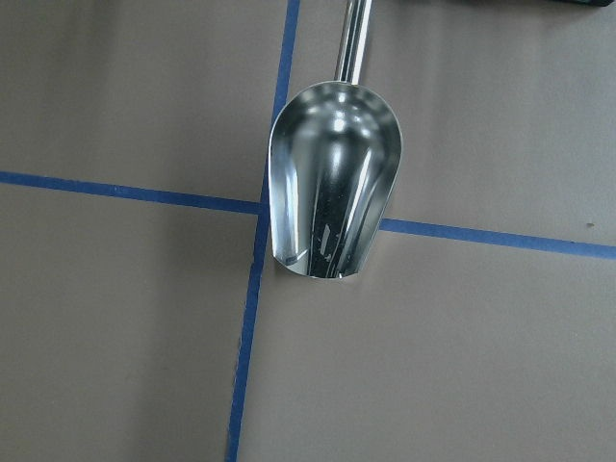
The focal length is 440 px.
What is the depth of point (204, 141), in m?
0.37
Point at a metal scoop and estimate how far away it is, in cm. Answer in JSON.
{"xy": [333, 183], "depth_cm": 33.4}
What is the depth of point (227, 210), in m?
0.37
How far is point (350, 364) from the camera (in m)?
0.35
